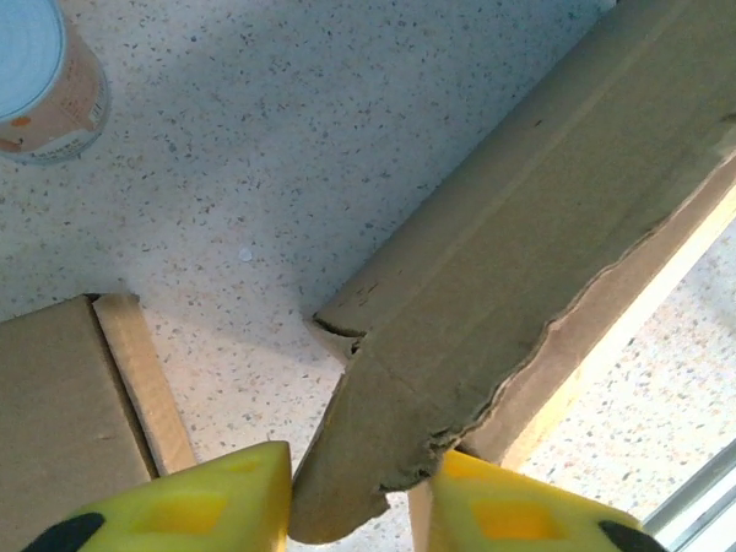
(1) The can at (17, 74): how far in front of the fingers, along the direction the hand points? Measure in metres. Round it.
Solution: 0.15 m
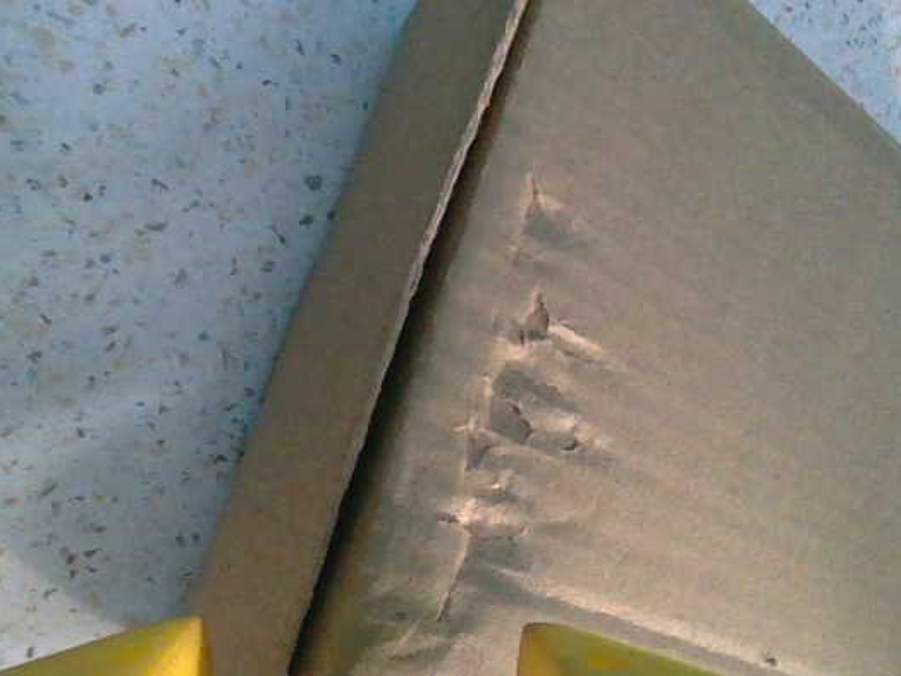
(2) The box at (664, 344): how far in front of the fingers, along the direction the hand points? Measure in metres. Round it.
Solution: 0.08 m
